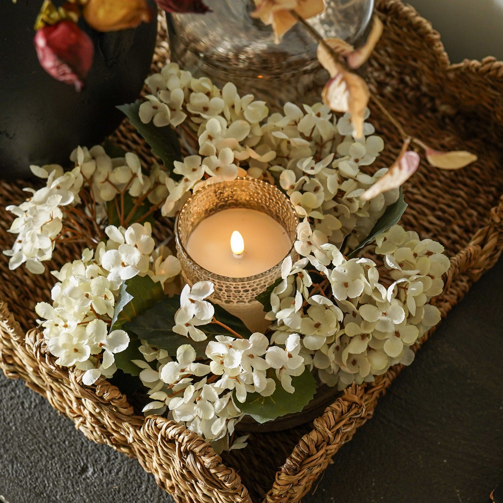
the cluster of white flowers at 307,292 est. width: 316mm.
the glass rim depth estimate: 624mm.
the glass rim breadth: 88mm.
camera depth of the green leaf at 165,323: 642mm.
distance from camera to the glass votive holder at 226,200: 710mm.
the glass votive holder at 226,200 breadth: 89mm.
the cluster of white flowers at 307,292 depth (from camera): 614mm.
